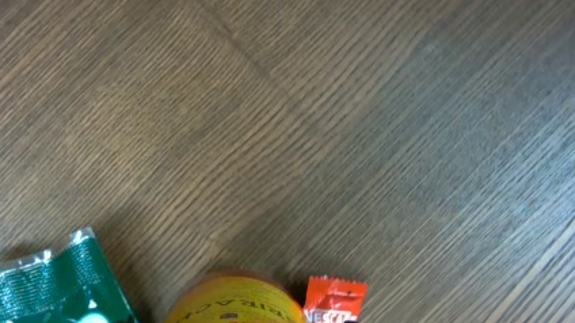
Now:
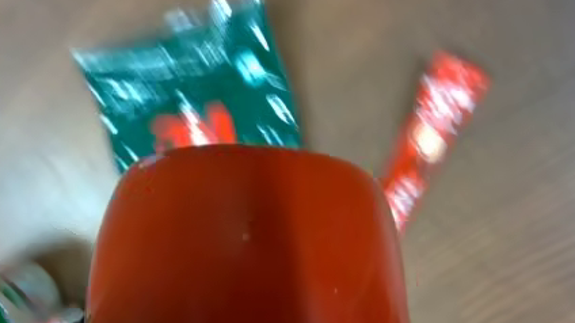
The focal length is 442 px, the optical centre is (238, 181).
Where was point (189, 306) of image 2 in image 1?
moved
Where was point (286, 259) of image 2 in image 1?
moved
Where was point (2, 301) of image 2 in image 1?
out of view
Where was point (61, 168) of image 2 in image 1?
out of view
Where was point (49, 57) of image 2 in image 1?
out of view
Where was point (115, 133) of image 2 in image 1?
out of view
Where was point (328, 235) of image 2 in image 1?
out of view
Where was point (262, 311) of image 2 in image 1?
moved
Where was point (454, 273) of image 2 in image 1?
out of view
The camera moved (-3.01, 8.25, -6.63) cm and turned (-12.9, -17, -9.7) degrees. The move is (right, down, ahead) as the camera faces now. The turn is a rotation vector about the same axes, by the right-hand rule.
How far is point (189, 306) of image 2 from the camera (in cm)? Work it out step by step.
Match in image 1: it moved, so can't triangulate
Depth by eye ≈ 6.5 cm
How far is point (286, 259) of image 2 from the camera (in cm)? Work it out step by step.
Match in image 1: it moved, so can't triangulate
Depth by eye ≈ 6.6 cm
